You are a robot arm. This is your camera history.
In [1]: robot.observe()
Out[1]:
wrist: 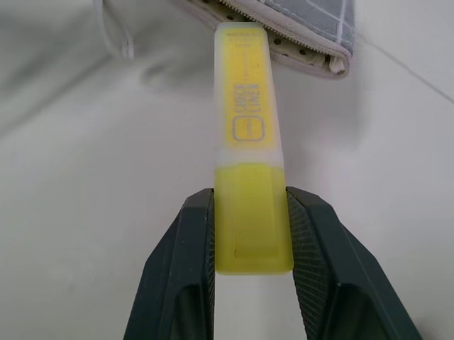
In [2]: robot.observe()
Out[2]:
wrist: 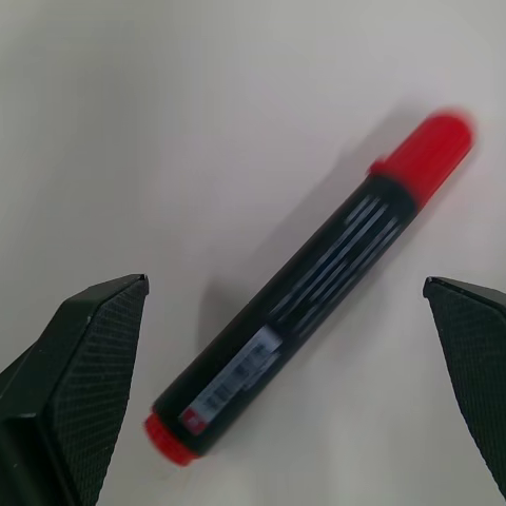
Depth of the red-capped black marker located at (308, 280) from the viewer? 4.5 inches
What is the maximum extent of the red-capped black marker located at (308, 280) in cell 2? 5.1 inches
